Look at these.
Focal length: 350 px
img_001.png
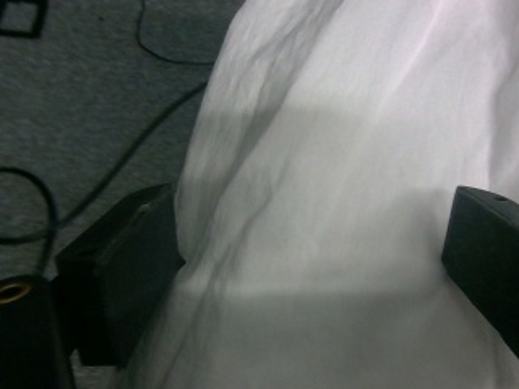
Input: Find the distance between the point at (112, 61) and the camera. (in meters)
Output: 0.822
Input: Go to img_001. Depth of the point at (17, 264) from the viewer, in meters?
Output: 0.642
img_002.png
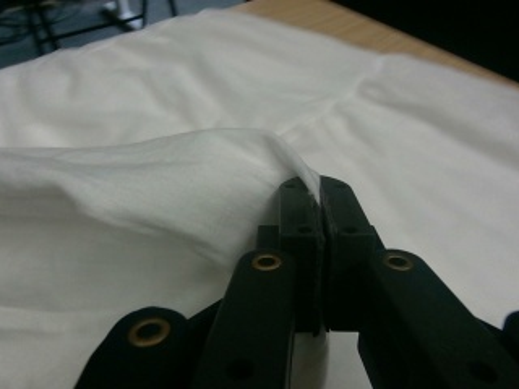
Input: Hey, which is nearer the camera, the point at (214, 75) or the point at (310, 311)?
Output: point at (310, 311)
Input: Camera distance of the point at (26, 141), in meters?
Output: 0.303
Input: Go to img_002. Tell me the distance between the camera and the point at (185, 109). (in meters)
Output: 0.341
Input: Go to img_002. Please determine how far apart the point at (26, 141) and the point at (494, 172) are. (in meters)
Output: 0.392
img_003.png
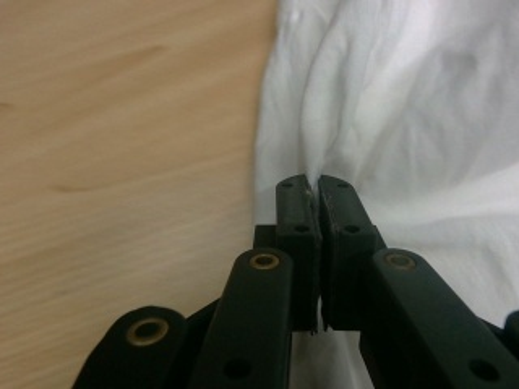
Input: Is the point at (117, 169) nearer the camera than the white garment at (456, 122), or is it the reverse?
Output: white garment at (456, 122)
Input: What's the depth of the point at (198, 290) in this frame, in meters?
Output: 0.118
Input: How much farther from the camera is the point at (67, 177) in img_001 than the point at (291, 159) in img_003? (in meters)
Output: 0.591
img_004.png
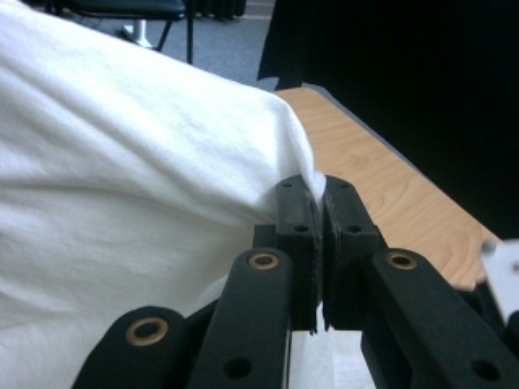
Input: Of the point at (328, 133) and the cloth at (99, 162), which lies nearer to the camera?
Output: cloth at (99, 162)
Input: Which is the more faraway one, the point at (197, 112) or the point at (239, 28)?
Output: point at (239, 28)
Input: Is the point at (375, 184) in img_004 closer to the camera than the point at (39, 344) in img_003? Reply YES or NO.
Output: NO.
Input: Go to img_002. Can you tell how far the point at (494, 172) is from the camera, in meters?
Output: 0.284
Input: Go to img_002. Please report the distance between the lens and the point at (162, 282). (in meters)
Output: 0.215
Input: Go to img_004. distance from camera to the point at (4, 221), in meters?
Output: 0.138
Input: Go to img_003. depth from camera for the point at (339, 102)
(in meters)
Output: 0.123
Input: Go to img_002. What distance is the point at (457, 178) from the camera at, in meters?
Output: 0.277
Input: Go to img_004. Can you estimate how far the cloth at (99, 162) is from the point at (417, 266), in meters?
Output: 0.107
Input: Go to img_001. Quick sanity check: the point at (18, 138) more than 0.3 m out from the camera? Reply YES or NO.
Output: YES.
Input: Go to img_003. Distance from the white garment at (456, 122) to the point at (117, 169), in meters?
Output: 0.123
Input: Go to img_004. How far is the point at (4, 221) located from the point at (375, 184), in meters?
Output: 0.412
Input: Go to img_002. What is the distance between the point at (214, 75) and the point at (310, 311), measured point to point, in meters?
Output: 0.344
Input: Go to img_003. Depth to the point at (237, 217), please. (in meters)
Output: 0.126
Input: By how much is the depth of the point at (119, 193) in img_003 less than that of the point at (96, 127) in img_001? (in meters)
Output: 0.619
